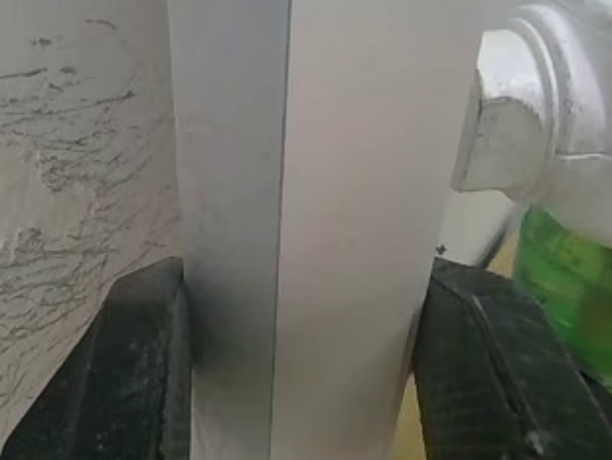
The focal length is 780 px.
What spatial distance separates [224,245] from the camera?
3.27 inches

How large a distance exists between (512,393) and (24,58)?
0.09 metres

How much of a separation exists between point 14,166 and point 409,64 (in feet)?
0.27

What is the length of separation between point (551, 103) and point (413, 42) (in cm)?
5.2

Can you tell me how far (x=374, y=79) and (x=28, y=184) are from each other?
8.3 cm

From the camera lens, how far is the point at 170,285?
0.09 metres

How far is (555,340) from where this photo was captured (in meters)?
0.08

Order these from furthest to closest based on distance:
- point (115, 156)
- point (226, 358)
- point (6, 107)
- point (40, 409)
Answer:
point (115, 156) > point (6, 107) > point (226, 358) > point (40, 409)

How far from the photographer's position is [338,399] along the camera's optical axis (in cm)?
9.5

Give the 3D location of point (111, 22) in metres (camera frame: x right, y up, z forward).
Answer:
(-0.035, 0.037, 0.136)

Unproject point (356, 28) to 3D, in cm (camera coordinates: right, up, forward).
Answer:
(0.4, 1.8, 6.9)

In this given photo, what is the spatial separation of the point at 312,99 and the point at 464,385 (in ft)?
0.10

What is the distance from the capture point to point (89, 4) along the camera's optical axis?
0.13 m

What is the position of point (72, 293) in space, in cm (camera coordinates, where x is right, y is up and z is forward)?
(-4.9, -1.3, 15.9)

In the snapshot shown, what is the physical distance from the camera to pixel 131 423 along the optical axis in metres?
0.07

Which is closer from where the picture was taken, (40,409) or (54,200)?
(40,409)

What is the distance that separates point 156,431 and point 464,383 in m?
0.03

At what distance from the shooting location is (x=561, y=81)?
4.52 inches

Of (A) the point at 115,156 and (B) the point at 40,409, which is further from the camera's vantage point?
(A) the point at 115,156

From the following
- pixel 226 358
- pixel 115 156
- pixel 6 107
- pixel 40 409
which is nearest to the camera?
pixel 40 409

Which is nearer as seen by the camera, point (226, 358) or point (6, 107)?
point (226, 358)

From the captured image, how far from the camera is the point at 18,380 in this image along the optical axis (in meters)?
0.15

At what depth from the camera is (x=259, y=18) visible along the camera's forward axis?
6.9 cm
